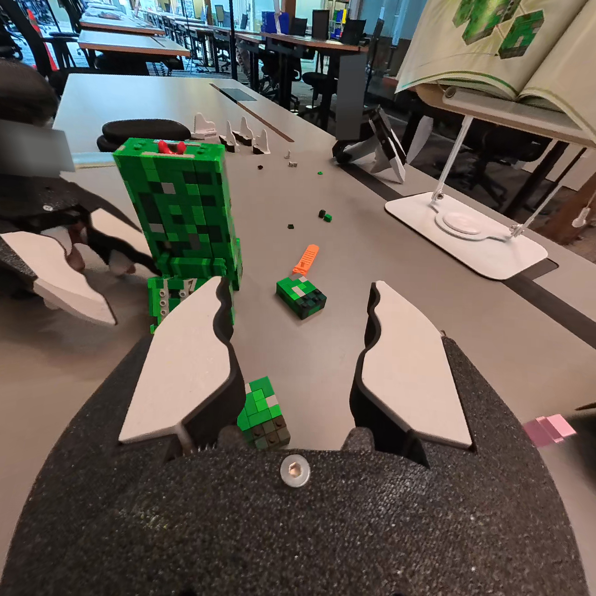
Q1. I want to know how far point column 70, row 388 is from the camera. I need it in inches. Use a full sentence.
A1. The depth of point column 70, row 388 is 7.7 inches.

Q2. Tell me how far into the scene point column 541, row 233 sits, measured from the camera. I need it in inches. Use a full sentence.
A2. The distance from the camera to point column 541, row 233 is 75.0 inches.

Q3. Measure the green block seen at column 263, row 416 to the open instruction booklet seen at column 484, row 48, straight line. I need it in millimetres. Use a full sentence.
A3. Measured point to point, the green block seen at column 263, row 416 and the open instruction booklet seen at column 484, row 48 are 429 millimetres apart.

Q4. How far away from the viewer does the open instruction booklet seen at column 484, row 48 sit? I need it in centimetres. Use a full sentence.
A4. Measured from the camera, the open instruction booklet seen at column 484, row 48 is 26.9 centimetres away.

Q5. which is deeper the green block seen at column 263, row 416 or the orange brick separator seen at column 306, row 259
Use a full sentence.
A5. Between the green block seen at column 263, row 416 and the orange brick separator seen at column 306, row 259, the one lying at greater depth is the orange brick separator.

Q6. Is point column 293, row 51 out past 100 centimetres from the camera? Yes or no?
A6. yes

